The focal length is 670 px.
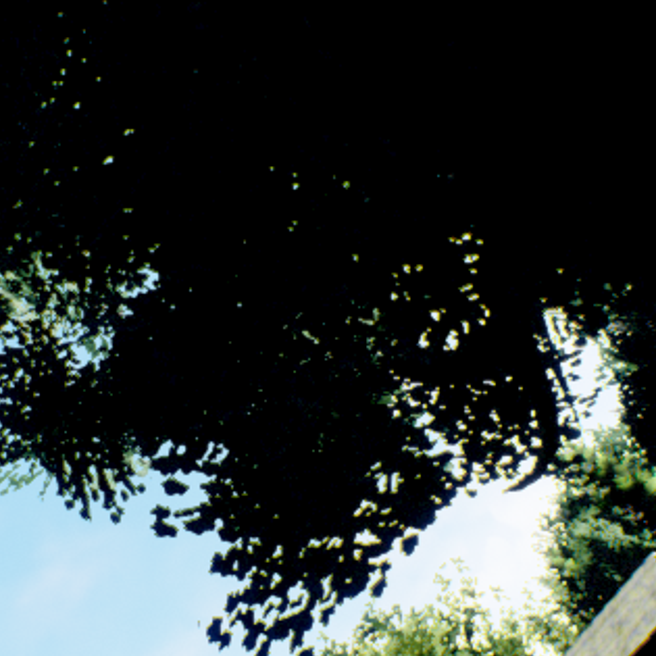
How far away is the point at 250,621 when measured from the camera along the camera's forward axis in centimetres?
1183

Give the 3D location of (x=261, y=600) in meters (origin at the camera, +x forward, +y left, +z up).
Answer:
(12.03, 1.31, -5.14)

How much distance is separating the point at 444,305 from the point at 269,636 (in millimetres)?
7546

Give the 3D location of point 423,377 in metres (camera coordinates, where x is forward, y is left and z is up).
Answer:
(12.03, -1.53, -0.94)

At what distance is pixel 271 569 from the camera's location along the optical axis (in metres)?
12.4

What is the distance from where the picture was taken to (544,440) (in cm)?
1202

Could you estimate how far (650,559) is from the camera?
3703 cm

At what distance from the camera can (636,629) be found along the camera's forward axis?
32.8 m

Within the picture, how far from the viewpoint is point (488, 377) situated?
13.1 m

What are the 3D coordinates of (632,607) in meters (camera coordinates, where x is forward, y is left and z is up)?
(34.98, -14.48, -13.98)

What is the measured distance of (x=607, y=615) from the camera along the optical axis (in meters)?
37.1

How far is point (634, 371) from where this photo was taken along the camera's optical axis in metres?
82.3

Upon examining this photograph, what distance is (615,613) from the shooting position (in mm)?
36294
